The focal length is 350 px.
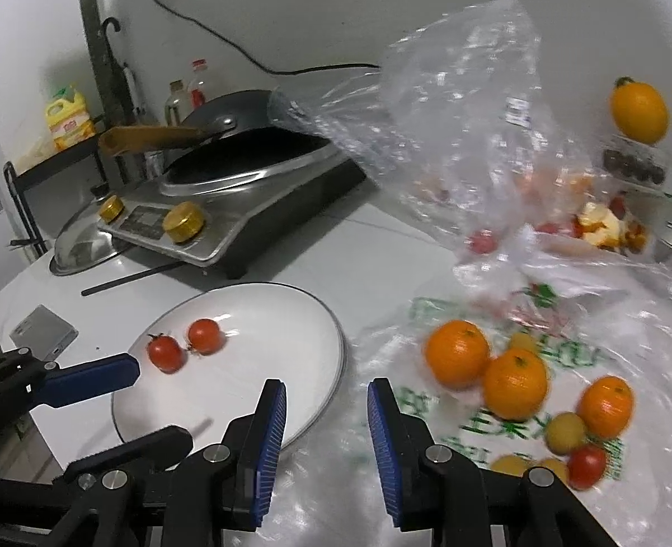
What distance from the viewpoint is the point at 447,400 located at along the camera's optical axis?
0.207 metres

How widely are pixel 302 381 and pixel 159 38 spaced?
1018mm

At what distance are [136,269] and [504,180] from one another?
469mm

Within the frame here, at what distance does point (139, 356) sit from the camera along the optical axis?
0.245 m

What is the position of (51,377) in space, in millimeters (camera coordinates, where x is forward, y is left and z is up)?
(115, 134, -46)

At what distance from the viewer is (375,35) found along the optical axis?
0.531 m

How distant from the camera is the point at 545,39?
1.277 ft

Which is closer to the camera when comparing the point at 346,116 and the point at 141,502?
the point at 141,502

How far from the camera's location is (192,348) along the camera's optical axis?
0.269 m

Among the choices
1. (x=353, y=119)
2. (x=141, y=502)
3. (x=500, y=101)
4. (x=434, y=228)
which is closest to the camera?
(x=141, y=502)

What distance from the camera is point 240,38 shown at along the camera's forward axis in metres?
0.642

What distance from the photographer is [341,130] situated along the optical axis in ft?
1.358

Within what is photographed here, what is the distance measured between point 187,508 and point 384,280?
287 millimetres

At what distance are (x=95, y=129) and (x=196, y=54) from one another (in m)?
0.423

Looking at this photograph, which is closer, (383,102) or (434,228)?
(383,102)

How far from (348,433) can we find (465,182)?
0.834ft

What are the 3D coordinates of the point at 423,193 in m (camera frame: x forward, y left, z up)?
(0.371, -0.098, 0.090)

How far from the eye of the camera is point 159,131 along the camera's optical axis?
0.319 meters

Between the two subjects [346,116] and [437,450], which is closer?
[437,450]

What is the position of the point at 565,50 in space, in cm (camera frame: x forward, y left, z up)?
(38.2, -37.7, 37.3)

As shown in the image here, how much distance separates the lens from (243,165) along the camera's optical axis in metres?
0.402

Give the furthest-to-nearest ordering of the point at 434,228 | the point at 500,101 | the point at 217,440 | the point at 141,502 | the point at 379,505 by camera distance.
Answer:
1. the point at 434,228
2. the point at 500,101
3. the point at 217,440
4. the point at 379,505
5. the point at 141,502

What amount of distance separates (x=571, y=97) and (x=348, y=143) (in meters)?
0.404
